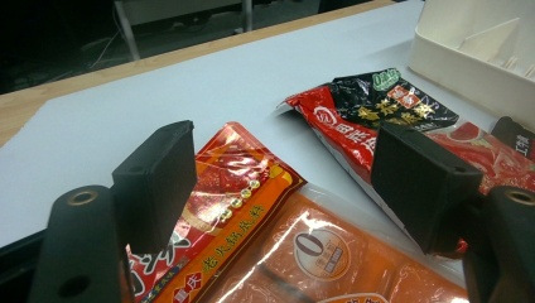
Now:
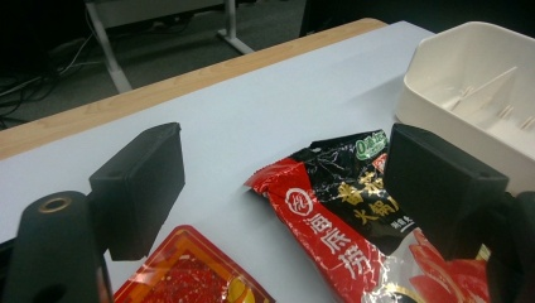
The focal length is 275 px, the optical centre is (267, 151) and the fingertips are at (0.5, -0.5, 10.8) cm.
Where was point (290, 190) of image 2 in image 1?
[317, 107]
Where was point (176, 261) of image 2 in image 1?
[226, 149]
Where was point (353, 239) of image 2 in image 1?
[372, 134]
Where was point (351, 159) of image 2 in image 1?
[368, 89]
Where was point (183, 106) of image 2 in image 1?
[208, 62]
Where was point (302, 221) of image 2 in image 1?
[328, 127]
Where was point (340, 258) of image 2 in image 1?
[361, 144]
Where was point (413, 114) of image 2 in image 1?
[424, 59]
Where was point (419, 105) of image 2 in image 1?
[430, 49]
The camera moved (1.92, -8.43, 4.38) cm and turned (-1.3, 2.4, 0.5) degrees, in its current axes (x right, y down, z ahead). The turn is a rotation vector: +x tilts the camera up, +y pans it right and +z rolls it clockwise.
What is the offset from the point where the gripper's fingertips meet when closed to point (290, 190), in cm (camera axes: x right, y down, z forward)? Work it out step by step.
Match in image 1: (317, 107)
Lens distortion: small
Without the rotation = (317, 107) rotated by (1.3, -2.4, -0.5) degrees = (305, 101)
Disparity in y = 101 - 190 = -89 px
Pixels from centre = 101 - 151 = -50 px
Depth = (focal length * move down - pixels from centre * move ahead) / disparity = (275 * (-8.43) - (-50) * 4.38) / (-89) = (-2318.25 - (-219)) / (-89) = -2099.25 / (-89) = 23.6 cm
Right of the camera = (x - centre x) * depth / focal length = (290 - 267) * 23.6 / 275 = 2.0 cm
Down from the camera = (y - centre y) * depth / focal length = (190 - 151) * 23.6 / 275 = 3.3 cm
Offset = (right, down, depth) - fingertips = (2.0, 3.3, 23.6) - (0.5, -0.5, 10.8) = (1.5, 3.8, 12.8) cm
Between the fingers? no
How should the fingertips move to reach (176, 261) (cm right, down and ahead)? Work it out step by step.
Match in image 1: (226, 149)
Lens distortion: small
Without the rotation = (226, 149) rotated by (1.3, -2.4, -0.5) degrees = (214, 143)
Disparity in y = 143 - 261 = -118 px
Pixels from centre = 143 - 151 = -8 px
Depth = (focal length * move down - pixels from centre * move ahead) / disparity = (275 * (-8.43) - (-8) * 4.38) / (-118) = (-2318.25 - (-35.04)) / (-118) = -2283.21 / (-118) = 19.3 cm
Right of the camera = (x - centre x) * depth / focal length = (176 - 267) * 19.3 / 275 = -6.4 cm
Down from the camera = (y - centre y) * depth / focal length = (261 - 151) * 19.3 / 275 = 7.7 cm
Offset = (right, down, depth) - fingertips = (-6.4, 7.7, 19.3) - (0.5, -0.5, 10.8) = (-6.9, 8.2, 8.5) cm
Between the fingers? no
